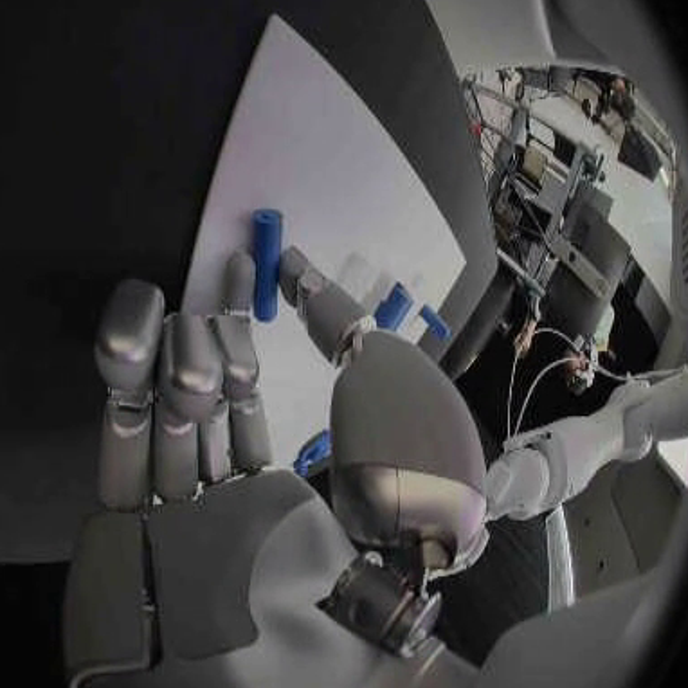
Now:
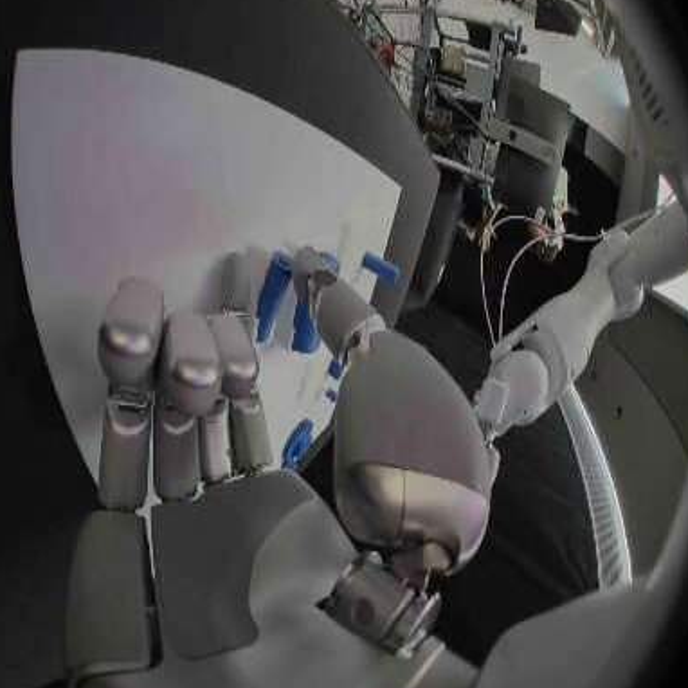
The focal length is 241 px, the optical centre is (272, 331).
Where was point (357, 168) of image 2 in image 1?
[440, 232]
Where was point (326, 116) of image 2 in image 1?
[433, 181]
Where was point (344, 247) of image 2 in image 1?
[412, 292]
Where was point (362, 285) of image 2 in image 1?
[414, 330]
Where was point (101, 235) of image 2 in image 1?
[278, 185]
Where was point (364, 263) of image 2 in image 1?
[421, 312]
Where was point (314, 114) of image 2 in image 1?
[425, 176]
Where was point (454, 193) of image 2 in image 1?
[505, 290]
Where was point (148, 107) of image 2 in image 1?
[338, 116]
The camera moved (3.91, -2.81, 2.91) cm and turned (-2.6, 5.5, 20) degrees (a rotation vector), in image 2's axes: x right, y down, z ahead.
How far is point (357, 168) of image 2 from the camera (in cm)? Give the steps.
In image 1: (440, 232)
Lens distortion: too large to triangulate
Depth by eye ≈ 18.8 cm
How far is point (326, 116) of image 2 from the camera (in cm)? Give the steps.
In image 1: (433, 181)
Lens distortion: too large to triangulate
Depth by eye ≈ 14.0 cm
